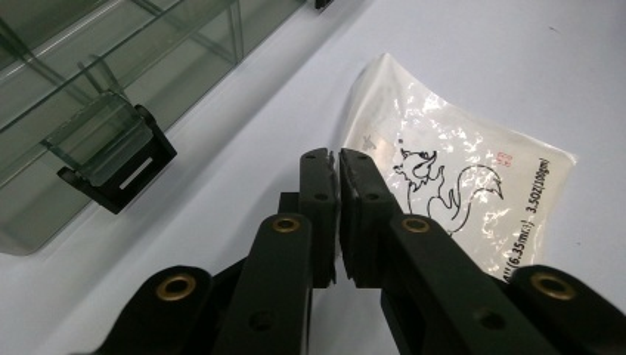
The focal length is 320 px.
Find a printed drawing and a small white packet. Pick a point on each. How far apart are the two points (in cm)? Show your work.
Printed drawing: pixel (452, 195), depth ≈ 11.7 cm
Small white packet: pixel (473, 175), depth ≈ 12.2 cm
Difference in the image plane ≈ 1.3 cm
Depth difference = 12.2 - 11.7 = 0.5 cm
Distance = sqrt(difference in the image plane^2 + depth difference^2) = sqrt(1.3^2 + 0.5^2) = 1.4 cm
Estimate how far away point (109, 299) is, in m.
0.093
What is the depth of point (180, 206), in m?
0.106
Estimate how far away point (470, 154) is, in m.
0.126
